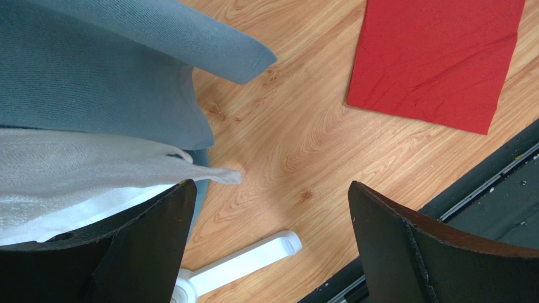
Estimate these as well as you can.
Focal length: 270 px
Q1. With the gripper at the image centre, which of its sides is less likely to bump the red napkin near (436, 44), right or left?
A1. Left

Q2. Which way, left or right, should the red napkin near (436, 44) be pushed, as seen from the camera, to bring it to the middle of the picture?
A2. Left

